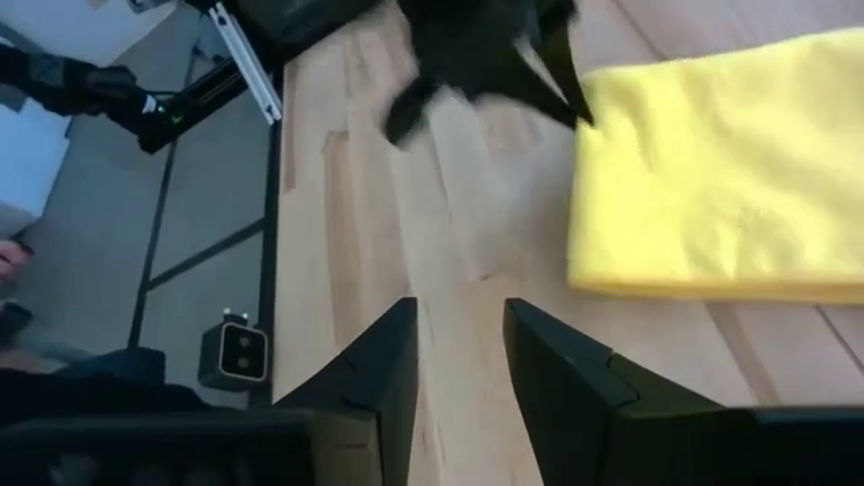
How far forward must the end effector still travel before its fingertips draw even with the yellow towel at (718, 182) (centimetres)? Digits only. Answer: 14.8
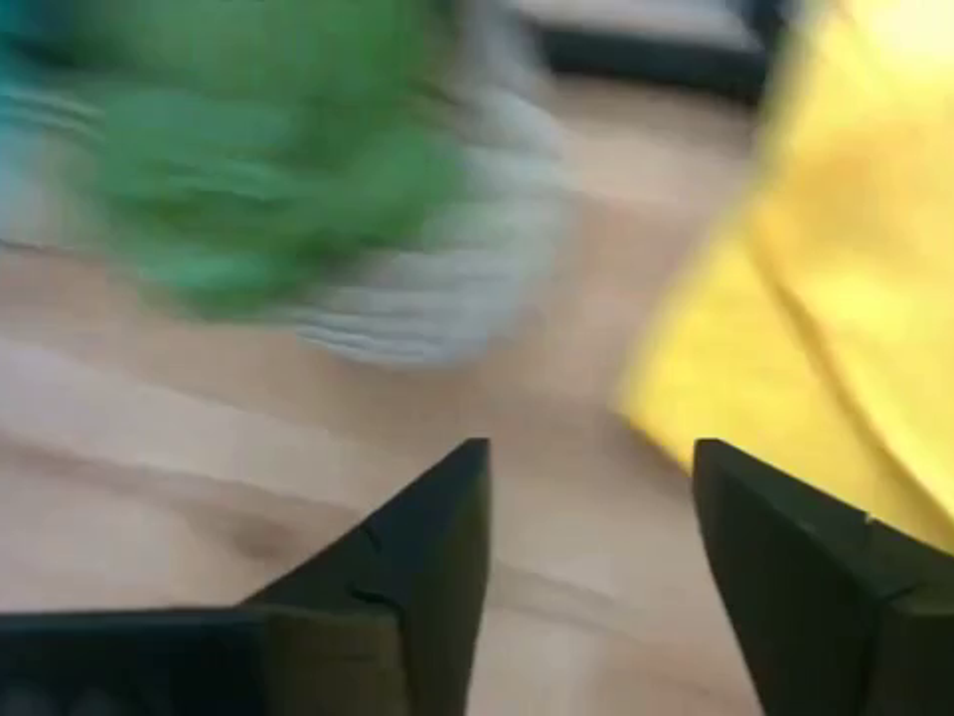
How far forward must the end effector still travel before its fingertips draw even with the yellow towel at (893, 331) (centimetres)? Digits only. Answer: 14.0
